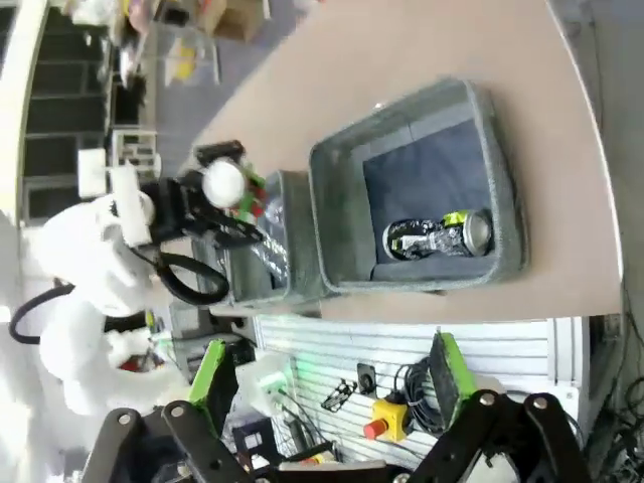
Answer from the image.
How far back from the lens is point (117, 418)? 0.089 m
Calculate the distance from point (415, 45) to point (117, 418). 0.540 m
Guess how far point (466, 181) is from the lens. 0.424 m
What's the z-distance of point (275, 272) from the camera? 0.799 m
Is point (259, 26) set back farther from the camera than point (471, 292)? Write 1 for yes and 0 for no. 1
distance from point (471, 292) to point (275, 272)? 0.463 m
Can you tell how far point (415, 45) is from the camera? 0.458 m
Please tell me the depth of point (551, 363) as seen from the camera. 0.462 m
